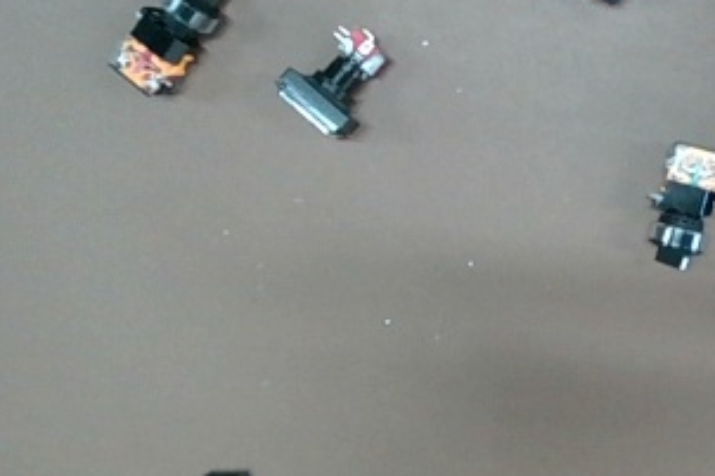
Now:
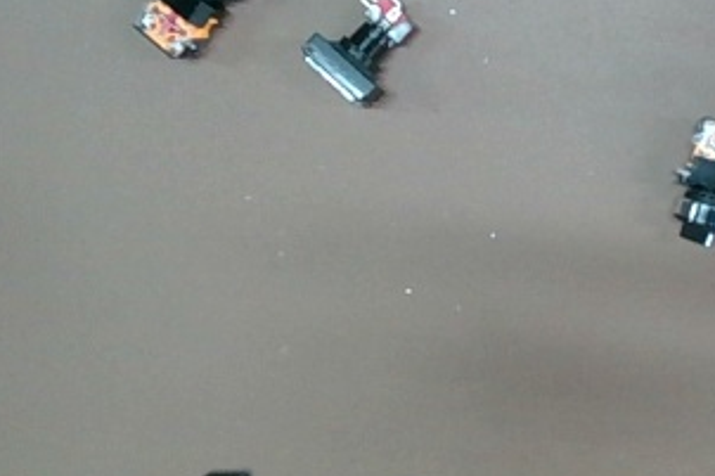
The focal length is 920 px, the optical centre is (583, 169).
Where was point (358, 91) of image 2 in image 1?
[333, 123]
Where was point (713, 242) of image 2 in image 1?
[688, 266]
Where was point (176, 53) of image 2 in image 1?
[151, 90]
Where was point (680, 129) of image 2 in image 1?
[653, 154]
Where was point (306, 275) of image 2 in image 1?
[285, 308]
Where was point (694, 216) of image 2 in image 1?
[669, 240]
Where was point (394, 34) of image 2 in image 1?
[367, 66]
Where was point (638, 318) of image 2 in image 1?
[616, 343]
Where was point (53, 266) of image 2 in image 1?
[33, 305]
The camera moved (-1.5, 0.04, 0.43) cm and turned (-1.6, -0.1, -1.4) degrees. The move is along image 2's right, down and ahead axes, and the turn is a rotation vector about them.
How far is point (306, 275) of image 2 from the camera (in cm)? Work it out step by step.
Same point in image 1: (285, 308)
Lens distortion: small
Corrected for the turn = (285, 308) rotated by (1.6, 0.1, 1.4) degrees = (285, 274)
Parallax in x = 285 - 306 = -21 px
Pixels from centre = 285 - 583 = -298 px
Depth = (focal length * move right - pixels from centre * move ahead) / parallax = (920 * (-1.5) - (-298) * 0.43) / (-21) = (-1380 - (-128.14)) / (-21) = -1251.86 / (-21) = 59.6 cm
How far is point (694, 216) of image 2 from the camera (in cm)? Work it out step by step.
Same point in image 1: (669, 240)
Lens distortion: small
Corrected for the turn = (669, 240) rotated by (1.6, 0.1, 1.4) degrees = (669, 216)
Parallax in x = 669 - 694 = -25 px
Pixels from centre = 669 - 583 = 86 px
Depth = (focal length * move right - pixels from centre * move ahead) / parallax = (920 * (-1.5) - 86 * 0.43) / (-25) = (-1380 - 36.98) / (-25) = -1416.98 / (-25) = 56.7 cm
